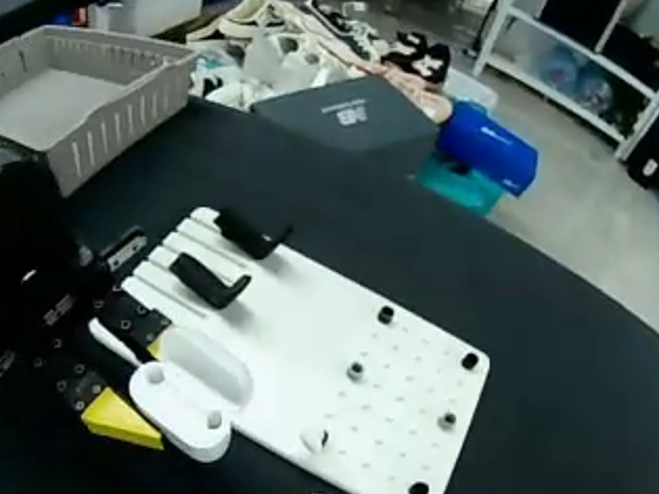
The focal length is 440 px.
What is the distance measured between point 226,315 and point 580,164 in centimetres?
264.4

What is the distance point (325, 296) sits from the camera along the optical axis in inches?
14.35

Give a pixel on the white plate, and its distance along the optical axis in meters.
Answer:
(375,371), 0.327 meters

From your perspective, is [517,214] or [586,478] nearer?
[586,478]

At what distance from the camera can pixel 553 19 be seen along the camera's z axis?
2.34 meters

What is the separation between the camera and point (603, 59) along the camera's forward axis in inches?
89.79

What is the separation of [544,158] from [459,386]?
7.615 feet

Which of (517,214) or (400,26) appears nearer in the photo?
(517,214)

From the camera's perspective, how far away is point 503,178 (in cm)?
132.4

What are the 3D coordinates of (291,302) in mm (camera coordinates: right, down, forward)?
(-30, 45, 355)

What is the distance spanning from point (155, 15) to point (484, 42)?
226.2 cm

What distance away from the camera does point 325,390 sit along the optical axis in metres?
0.31

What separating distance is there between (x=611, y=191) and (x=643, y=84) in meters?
0.85

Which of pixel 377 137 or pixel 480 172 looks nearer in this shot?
pixel 377 137

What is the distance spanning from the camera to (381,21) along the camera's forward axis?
3123mm

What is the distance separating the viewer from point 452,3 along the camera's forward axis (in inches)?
143.61

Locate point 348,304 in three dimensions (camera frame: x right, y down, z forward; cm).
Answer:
(1.6, 4.8, 36.3)

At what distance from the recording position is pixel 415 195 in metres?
0.49
